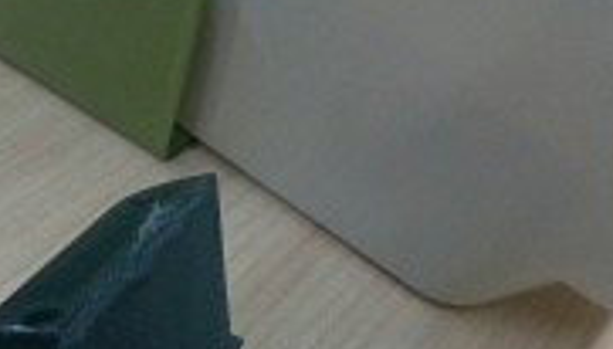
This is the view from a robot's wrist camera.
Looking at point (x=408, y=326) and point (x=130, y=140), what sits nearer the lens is point (x=408, y=326).
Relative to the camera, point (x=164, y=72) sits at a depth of 17.4 cm.
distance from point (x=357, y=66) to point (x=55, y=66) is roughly 10.8 cm
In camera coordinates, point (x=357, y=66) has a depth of 13.4 cm.
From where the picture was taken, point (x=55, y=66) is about 21.2 cm away.
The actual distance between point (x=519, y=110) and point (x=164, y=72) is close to 9.0 cm.
